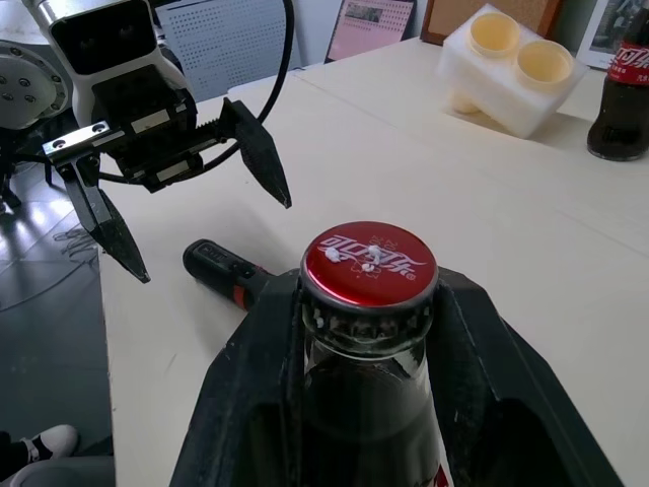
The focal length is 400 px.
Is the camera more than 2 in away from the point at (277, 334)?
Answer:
Yes.
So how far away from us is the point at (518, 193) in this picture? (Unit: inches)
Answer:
About 15.4 in.
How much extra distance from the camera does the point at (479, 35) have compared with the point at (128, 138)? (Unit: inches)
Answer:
About 10.1 in.
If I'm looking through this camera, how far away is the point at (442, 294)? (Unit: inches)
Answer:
About 3.1 in.
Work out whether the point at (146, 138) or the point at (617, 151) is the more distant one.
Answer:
The point at (617, 151).
